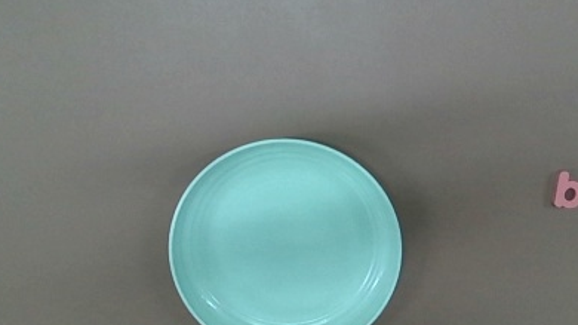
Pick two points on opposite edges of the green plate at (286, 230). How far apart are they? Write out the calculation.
Real size ≈ 19.7 cm
Edges: (169, 249), (400, 249)
Size in pixels = 400 − 169 = 231 px
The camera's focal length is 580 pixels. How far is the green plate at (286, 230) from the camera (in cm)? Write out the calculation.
Distance from the camera = focal length × real size ÷ size in pixels = 580 × 19.7 ÷ 231 = 49.5 cm
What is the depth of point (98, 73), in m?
0.482
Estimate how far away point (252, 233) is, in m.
0.506
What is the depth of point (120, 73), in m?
0.482
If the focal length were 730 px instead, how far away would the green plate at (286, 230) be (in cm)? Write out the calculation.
Distance from the camera = focal length × real size ÷ size in pixels = 730 × 19.7 ÷ 231 = 62.3 cm
